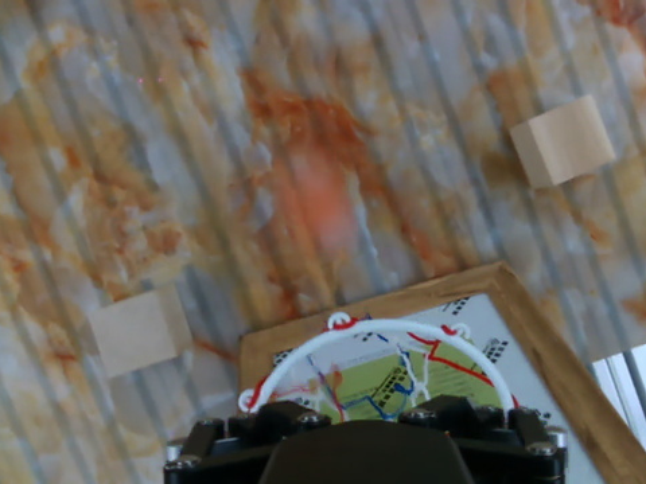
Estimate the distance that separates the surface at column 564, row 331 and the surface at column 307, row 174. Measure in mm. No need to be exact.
About 291 millimeters.

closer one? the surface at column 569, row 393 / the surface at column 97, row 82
The surface at column 569, row 393.

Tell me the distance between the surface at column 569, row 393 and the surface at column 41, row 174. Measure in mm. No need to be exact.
About 487 millimeters.

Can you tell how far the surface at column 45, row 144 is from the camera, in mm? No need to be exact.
About 575 millimeters.

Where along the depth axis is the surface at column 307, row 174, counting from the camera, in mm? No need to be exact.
About 572 millimeters.

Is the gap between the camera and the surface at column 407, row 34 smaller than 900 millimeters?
Yes.

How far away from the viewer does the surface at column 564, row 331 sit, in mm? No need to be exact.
About 575 millimeters.

